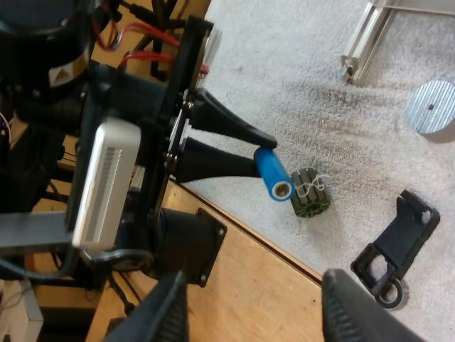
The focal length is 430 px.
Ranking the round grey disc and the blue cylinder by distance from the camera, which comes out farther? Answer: the round grey disc
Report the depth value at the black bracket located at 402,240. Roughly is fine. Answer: approx. 15 inches
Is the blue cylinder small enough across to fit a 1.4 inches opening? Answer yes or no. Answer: yes
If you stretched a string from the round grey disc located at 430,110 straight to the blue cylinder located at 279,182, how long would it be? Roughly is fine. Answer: approx. 7 inches
